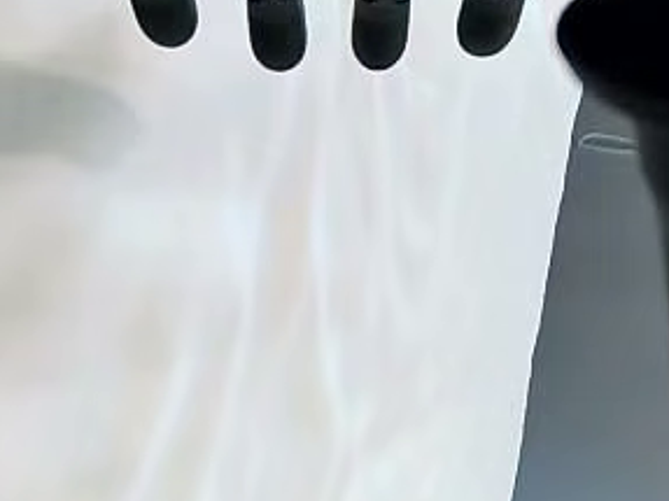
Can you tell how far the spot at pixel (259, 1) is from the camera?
approximately 6.2 in
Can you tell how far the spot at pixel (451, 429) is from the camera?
approximately 24.2 in
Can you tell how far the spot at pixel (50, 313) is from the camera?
approximately 8.3 in
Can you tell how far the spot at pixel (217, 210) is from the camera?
approximately 10.6 in
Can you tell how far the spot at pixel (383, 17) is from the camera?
approximately 6.4 in
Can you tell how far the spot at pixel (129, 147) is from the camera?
approximately 8.9 in
